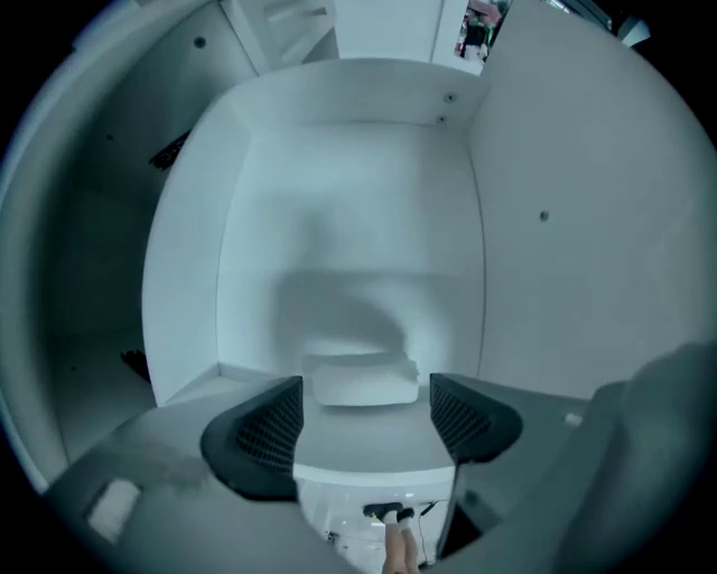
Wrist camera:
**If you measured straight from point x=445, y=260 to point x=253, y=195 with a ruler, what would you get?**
Looks like 20.6cm.

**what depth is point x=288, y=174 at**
Point x=288, y=174 sits about 14.8cm away.

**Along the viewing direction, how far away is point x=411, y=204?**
14.8cm from the camera.

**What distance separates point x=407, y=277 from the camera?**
Estimated at 14.7cm.

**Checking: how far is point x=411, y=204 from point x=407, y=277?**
Roughly 7.2cm in a straight line.

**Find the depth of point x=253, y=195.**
Around 14.6cm.

